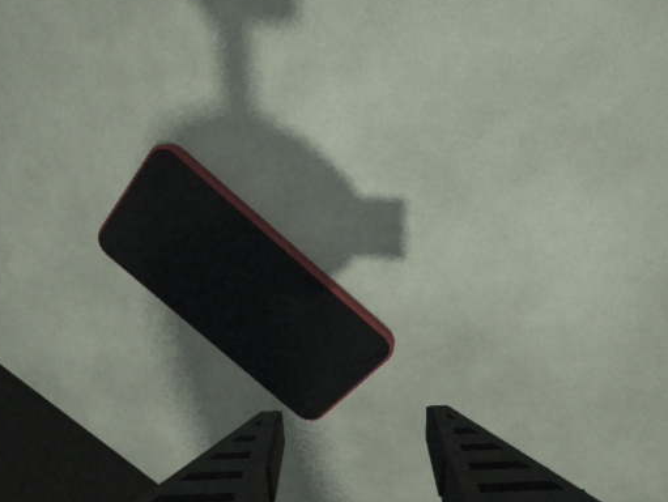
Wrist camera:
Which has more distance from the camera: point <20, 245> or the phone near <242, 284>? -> Point <20, 245>
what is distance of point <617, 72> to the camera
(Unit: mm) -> Approximately 166 mm
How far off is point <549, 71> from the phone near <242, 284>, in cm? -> Approximately 17.5 cm
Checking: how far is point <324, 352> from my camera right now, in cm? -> Approximately 23.3 cm
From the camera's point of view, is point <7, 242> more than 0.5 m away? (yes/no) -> No
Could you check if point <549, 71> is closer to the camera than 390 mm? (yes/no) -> Yes
